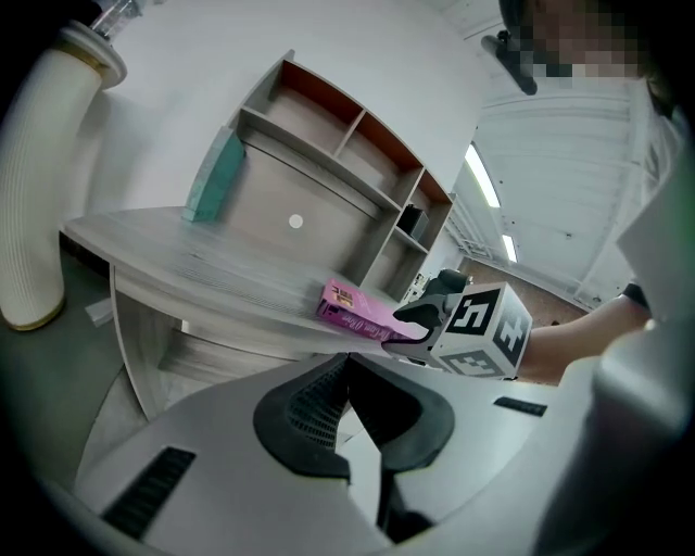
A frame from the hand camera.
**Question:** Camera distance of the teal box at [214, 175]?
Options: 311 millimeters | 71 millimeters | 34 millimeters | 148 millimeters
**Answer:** 311 millimeters

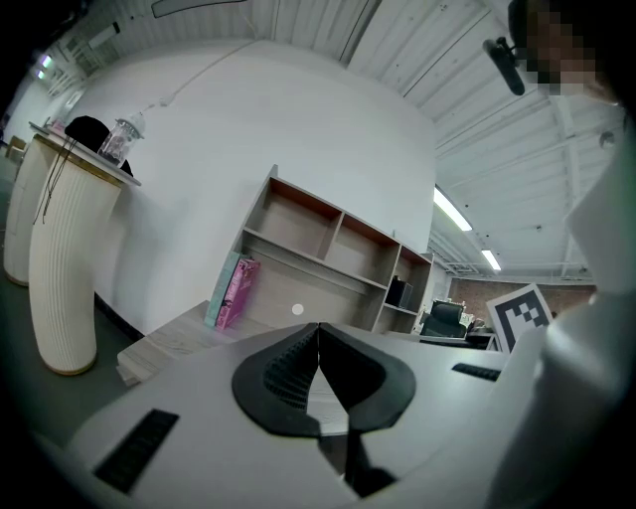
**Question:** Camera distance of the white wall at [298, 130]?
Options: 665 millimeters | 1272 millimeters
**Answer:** 665 millimeters

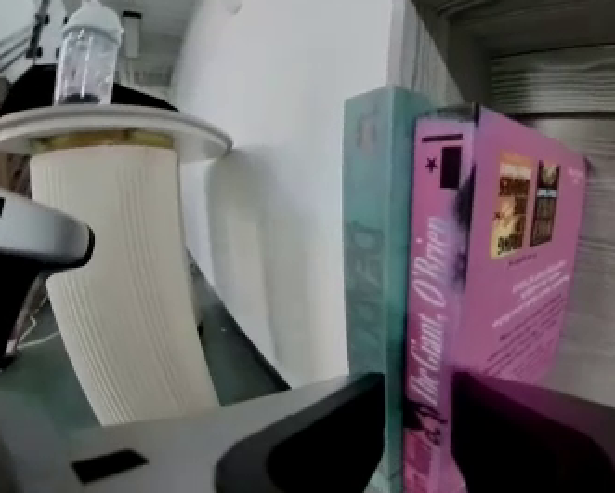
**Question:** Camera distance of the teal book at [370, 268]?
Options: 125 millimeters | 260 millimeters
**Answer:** 125 millimeters

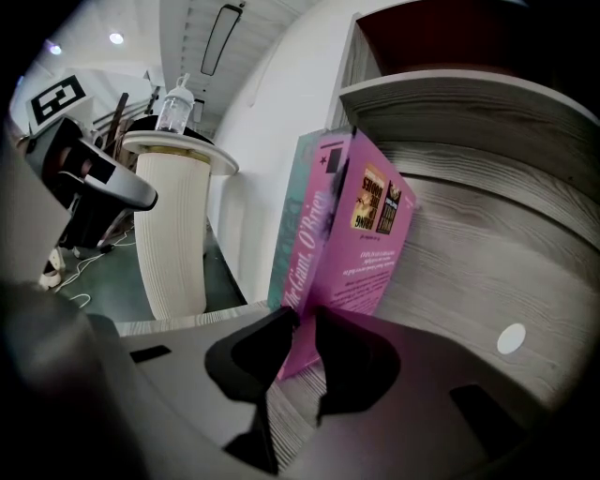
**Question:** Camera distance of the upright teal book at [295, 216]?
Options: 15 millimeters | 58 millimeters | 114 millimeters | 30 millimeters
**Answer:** 114 millimeters

